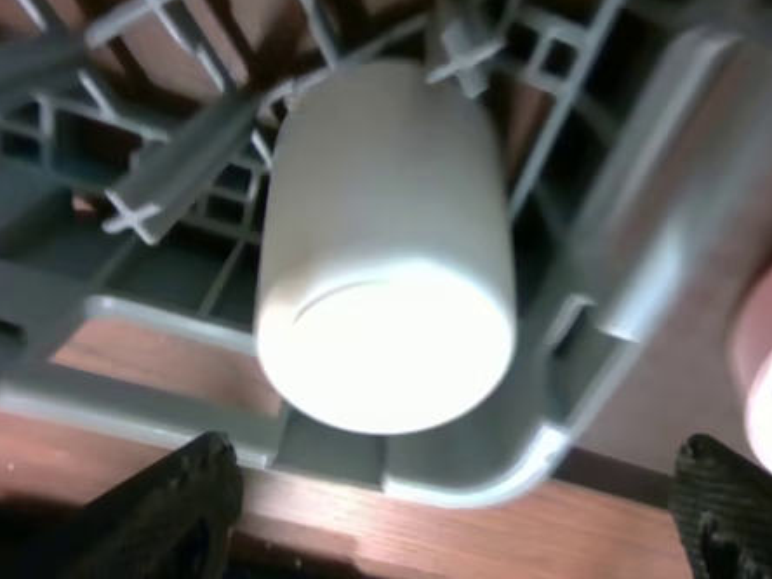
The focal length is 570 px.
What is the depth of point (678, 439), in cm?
28.5
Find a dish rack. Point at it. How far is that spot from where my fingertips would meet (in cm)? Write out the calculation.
Where the fingertips would meet: pixel (444, 467), depth ~ 9.5 cm
Dish rack: pixel (663, 68), depth ~ 13.4 cm
Ahead = object depth - fingertip depth = 13.4 - 9.5 = 3.9 cm
Right of the fingertips ~ 5.2 cm
Down from the fingertips ~ -8.1 cm
Total distance = sqrt(ahead**2 + right**2 + down**2) = sqrt(3.9**2 + 5.2**2 + (-8.1)**2) = 10.4 cm
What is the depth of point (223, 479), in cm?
9.2
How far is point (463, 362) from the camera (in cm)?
12.4
